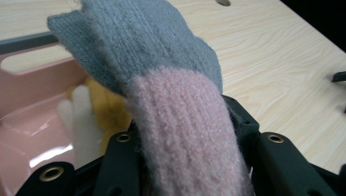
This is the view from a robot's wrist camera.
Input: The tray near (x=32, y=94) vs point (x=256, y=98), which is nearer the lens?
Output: tray near (x=32, y=94)
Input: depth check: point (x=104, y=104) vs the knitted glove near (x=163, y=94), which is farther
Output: point (x=104, y=104)
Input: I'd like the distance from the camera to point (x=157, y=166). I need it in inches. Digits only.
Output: 2.4
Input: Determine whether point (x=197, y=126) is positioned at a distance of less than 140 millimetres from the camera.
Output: Yep
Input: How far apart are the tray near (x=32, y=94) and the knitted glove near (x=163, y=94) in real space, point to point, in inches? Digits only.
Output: 8.0
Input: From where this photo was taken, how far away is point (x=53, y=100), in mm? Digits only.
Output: 221
